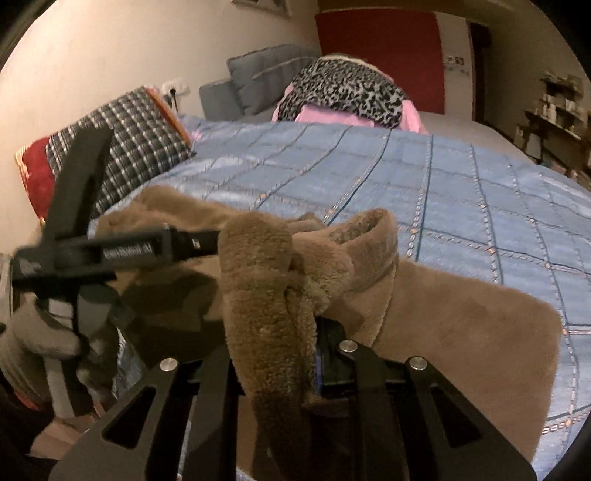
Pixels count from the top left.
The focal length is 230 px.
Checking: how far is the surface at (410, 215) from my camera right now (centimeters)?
31.3
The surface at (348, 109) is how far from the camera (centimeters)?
88.2
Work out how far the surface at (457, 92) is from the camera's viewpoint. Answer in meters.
2.103
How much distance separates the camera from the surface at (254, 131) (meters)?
0.712
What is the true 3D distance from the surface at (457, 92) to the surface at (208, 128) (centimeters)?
353.5
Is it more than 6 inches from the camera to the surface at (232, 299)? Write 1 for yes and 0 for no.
0
